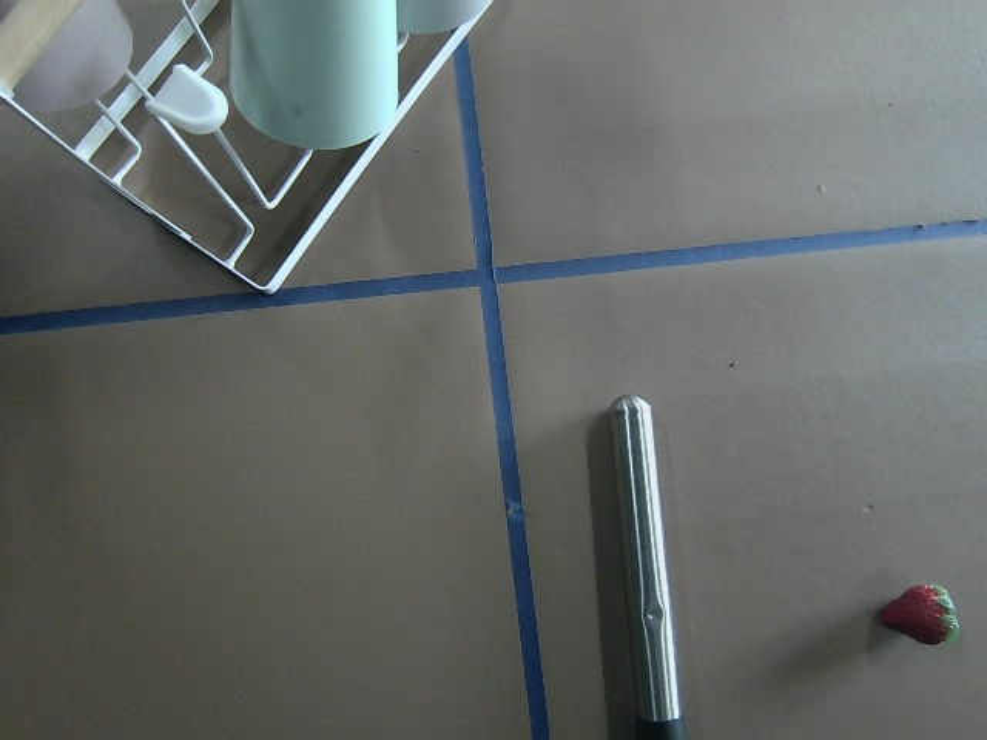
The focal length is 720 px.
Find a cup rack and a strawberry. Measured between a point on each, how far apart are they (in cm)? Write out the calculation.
Cup rack: at (131, 145), depth ≈ 40.0 cm
Strawberry: at (922, 612), depth ≈ 38.8 cm
Difference across the image ≈ 50.6 cm
Depth difference = 40.0 − 38.8 = 1.2 cm
Total distance = √(difference across the image² + depth difference²) = √(50.6² + 1.2²) = 50.6 cm
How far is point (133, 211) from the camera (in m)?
0.401
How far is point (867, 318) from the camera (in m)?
0.425
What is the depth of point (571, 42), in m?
0.426
